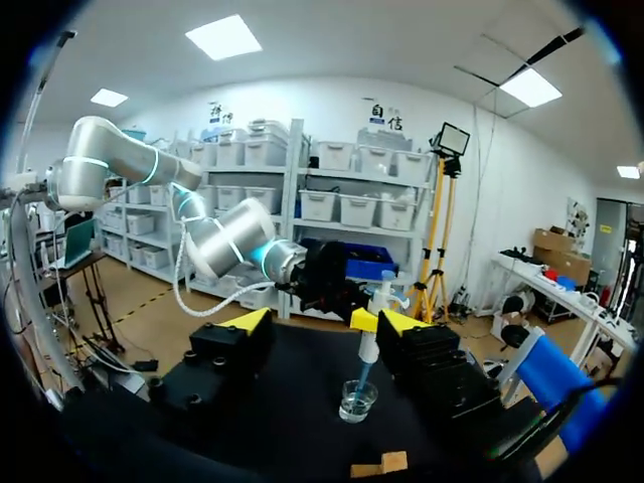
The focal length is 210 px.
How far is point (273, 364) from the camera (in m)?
0.449
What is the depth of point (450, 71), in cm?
138.6
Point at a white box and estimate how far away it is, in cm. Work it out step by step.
Position in the image: (318, 203)
Edges: (302, 204), (333, 207)
Size in pixels = √((333 − 302)² + (207 − 204)²) = 31 px
Physical size ≈ 24.5 cm
Depth = focal length × physical size ÷ size in pixels = 210 × 24.5 ÷ 31 = 166.0 cm
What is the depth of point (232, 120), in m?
2.143
